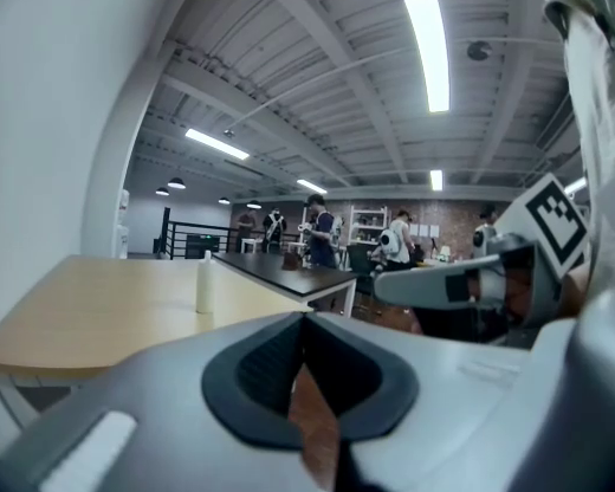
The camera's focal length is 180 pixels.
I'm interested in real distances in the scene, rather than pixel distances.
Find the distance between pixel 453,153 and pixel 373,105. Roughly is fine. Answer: Close to 231 cm.
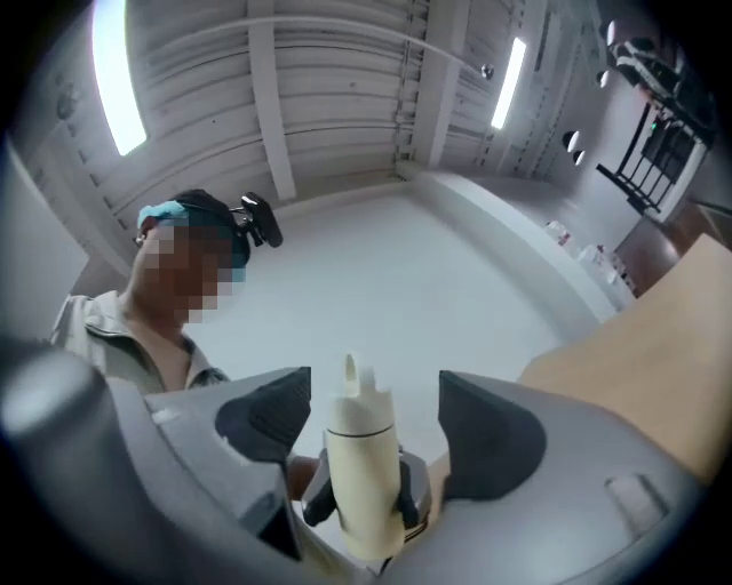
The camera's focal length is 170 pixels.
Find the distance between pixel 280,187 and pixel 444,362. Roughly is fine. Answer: Close to 161 cm.
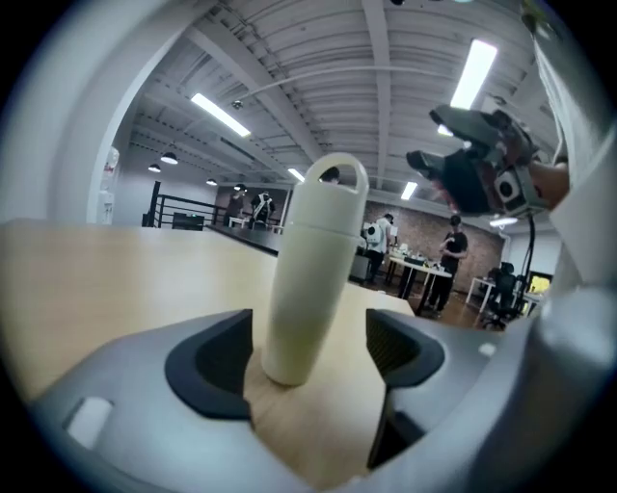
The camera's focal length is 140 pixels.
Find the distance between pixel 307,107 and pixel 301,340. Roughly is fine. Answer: Close to 296 cm.
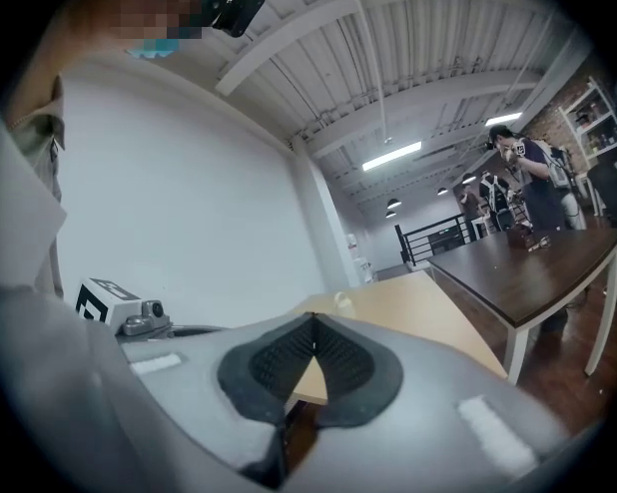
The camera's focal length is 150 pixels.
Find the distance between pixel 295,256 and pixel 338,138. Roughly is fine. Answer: Close to 175 cm.
